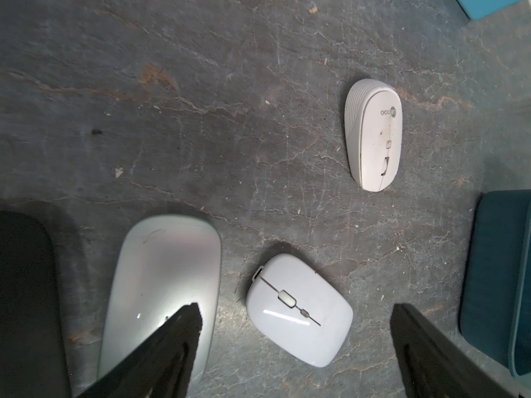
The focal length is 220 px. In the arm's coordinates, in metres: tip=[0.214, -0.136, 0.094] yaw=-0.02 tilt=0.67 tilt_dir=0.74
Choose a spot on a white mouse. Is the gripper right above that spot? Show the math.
White mouse: at (296, 308)
Where the gripper would land: (236, 261)
Gap right in the picture ≈ 0.039 m
Gap up in the picture ≈ -0.033 m
Picture right, in the arm's axes = (cos(yaw), sin(yaw)) = (cos(-0.02), sin(-0.02)) = (1.000, -0.020)
Picture up, in the arm's axes = (-sin(yaw), cos(yaw)) = (0.020, 1.000)
Move = gap right × picture right + gap up × picture up = 0.039 × (1.000, -0.020) + (-0.033) × (0.020, 1.000) = (0.038, -0.034) m
New position = tip + move = (0.214, -0.136) + (0.038, -0.034) = (0.252, -0.170) m
Distance to move = √(0.038² + (-0.034)²) = 0.051 m
Lined up (within 0.02 m)? 0.051 ≥ 0.02, so no
